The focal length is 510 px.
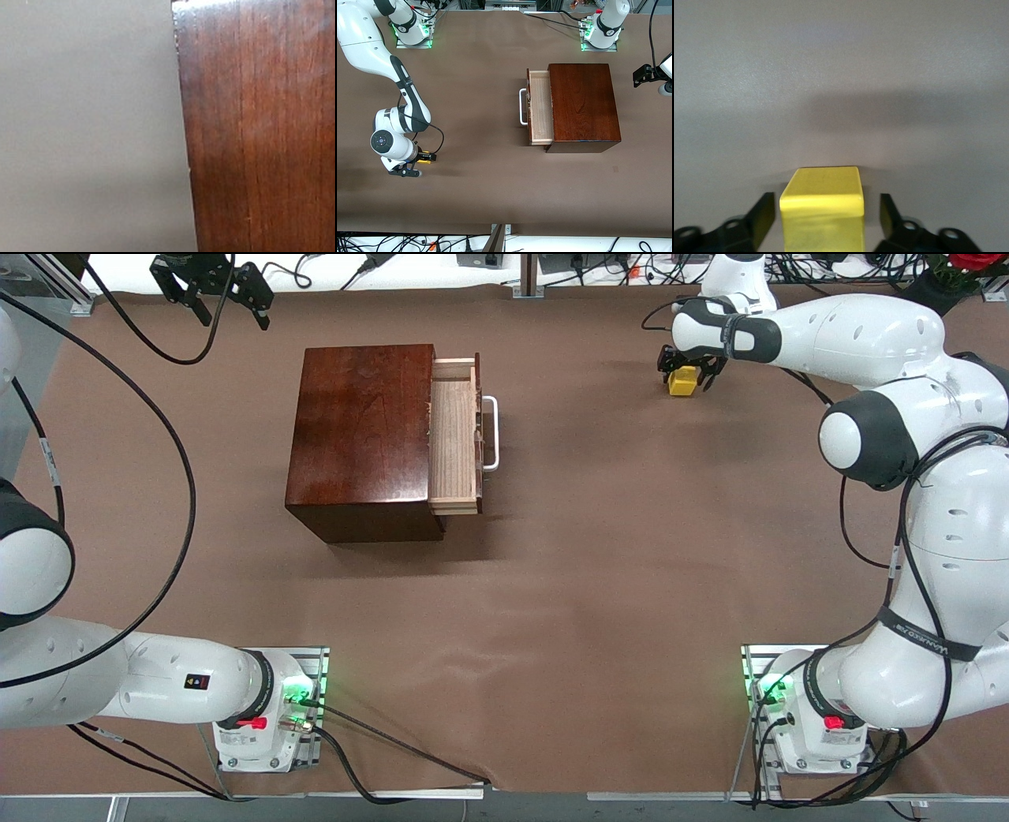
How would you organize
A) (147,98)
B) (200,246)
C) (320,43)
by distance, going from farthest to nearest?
(147,98), (200,246), (320,43)

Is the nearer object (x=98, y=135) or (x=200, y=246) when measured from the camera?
(x=200, y=246)

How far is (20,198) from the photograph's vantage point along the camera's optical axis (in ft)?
1.858

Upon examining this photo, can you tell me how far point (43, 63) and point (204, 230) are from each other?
0.949 ft

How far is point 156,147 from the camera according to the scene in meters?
0.552

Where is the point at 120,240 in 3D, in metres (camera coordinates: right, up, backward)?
(-0.053, -0.131, -0.568)

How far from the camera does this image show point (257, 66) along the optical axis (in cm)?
32.9

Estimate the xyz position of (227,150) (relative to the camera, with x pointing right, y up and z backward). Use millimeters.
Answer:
(40, -17, -337)

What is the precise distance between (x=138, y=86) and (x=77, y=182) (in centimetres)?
12.6

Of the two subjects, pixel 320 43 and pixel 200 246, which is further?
pixel 200 246

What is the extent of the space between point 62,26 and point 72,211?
0.201 metres

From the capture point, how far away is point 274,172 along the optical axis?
33.8 cm

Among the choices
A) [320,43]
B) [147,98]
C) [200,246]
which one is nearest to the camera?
[320,43]

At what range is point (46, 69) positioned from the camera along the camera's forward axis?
546 millimetres

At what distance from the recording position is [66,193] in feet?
1.848

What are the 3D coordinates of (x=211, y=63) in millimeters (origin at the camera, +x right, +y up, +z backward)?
(29, 40, -330)

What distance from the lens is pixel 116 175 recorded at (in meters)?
0.558

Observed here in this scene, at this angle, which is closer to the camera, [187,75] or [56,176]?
[187,75]

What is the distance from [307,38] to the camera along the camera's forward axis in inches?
12.81

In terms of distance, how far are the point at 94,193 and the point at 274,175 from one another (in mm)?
274

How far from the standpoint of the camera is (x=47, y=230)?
1.869ft

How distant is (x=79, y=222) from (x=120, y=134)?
113mm

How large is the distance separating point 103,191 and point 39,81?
0.451 feet
